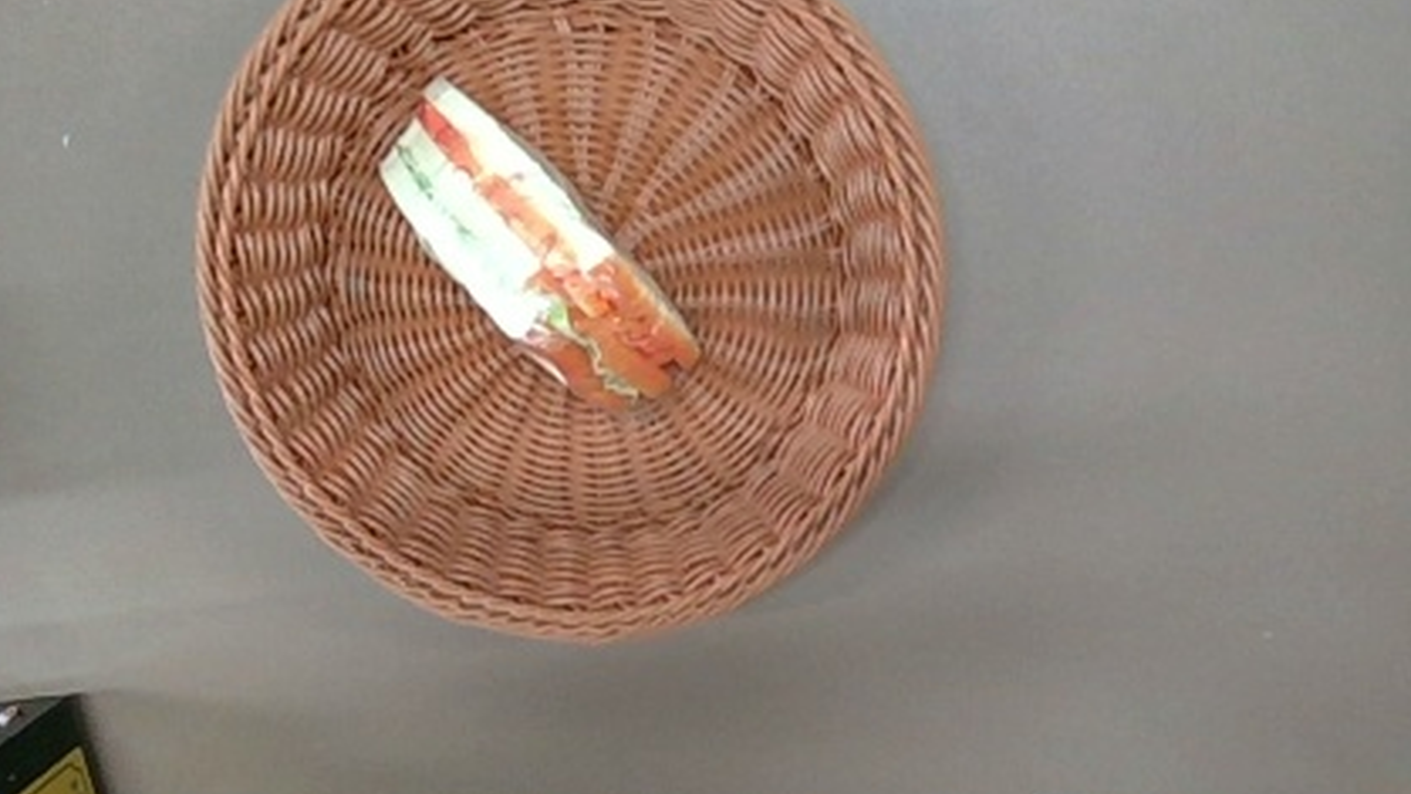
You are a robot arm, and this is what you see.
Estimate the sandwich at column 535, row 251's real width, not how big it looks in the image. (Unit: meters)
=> 0.055 meters
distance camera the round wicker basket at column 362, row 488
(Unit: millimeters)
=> 552 millimeters
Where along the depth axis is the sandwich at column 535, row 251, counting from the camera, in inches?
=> 19.7 inches
